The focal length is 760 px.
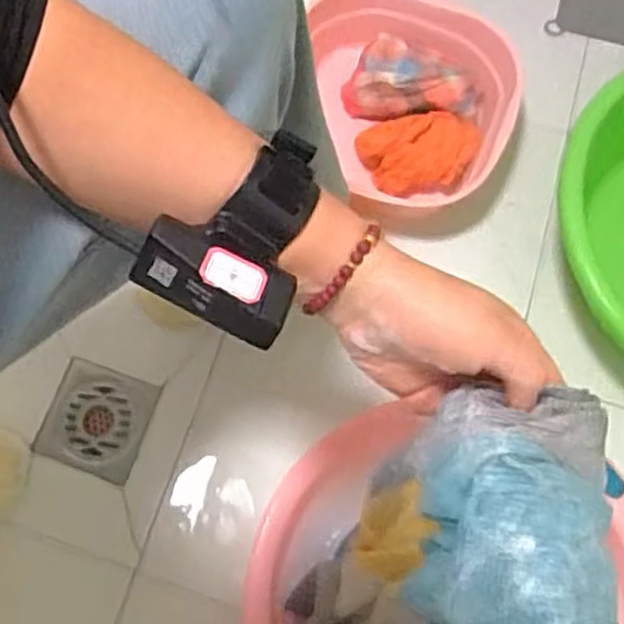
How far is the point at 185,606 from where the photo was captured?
723 mm

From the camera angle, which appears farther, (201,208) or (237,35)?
(237,35)

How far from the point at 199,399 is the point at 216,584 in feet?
0.577

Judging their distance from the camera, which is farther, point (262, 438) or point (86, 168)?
point (262, 438)

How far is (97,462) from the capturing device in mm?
771

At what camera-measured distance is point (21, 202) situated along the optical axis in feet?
1.235

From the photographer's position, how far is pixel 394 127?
0.851 m

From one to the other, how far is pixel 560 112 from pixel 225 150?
755mm

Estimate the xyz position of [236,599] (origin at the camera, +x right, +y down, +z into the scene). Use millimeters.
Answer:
(-70, 261, 721)

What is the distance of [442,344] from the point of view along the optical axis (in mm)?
358

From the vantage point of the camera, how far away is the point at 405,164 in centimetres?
83.1

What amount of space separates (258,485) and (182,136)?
50.1cm

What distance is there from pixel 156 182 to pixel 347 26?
0.664 metres

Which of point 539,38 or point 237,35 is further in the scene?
point 539,38

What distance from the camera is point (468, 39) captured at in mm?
864

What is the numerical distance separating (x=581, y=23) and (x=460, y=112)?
0.376 m

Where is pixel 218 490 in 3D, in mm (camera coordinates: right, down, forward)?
(-92, 173, 760)

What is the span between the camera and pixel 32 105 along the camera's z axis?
31.2cm

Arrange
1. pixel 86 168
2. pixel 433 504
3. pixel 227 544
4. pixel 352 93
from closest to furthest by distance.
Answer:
1. pixel 86 168
2. pixel 433 504
3. pixel 227 544
4. pixel 352 93

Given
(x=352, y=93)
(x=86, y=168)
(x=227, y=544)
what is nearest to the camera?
(x=86, y=168)

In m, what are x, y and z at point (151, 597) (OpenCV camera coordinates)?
(-0.150, 0.263, 0.730)

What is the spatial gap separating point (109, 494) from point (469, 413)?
49.4cm

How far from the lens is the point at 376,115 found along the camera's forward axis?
2.872 feet
